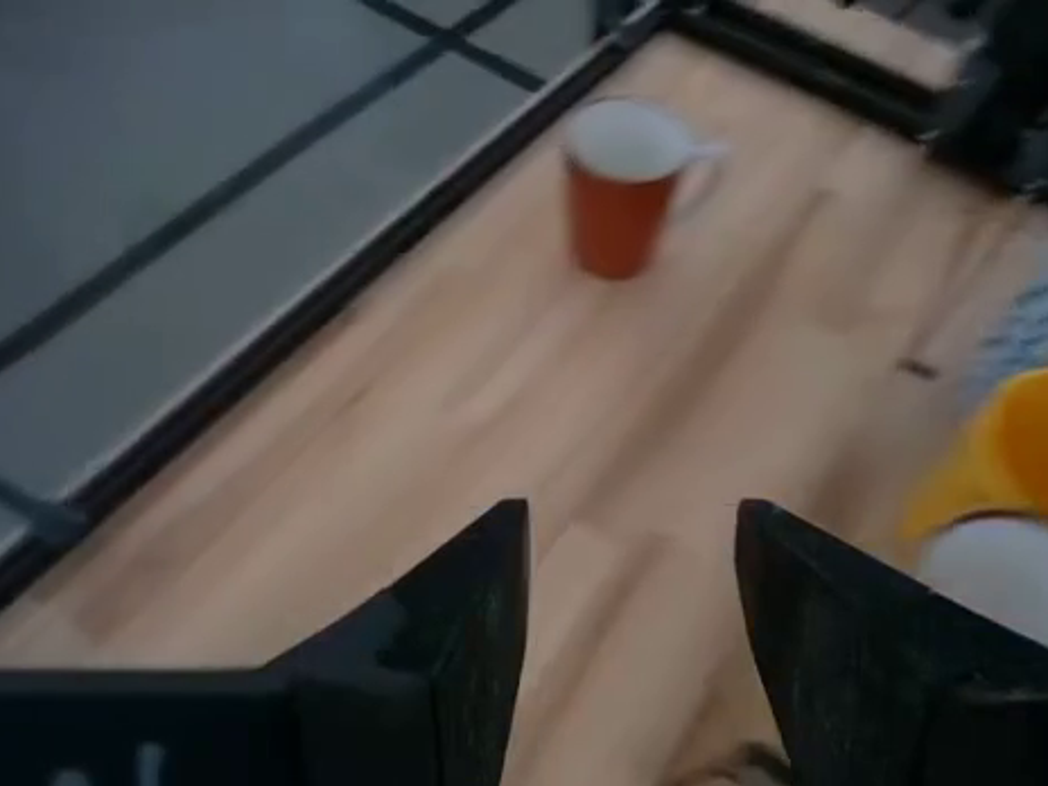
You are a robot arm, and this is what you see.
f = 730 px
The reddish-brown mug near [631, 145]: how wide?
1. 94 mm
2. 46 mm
1
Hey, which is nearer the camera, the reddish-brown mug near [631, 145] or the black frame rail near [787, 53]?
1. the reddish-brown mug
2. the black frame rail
1
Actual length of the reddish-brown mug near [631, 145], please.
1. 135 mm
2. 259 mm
1
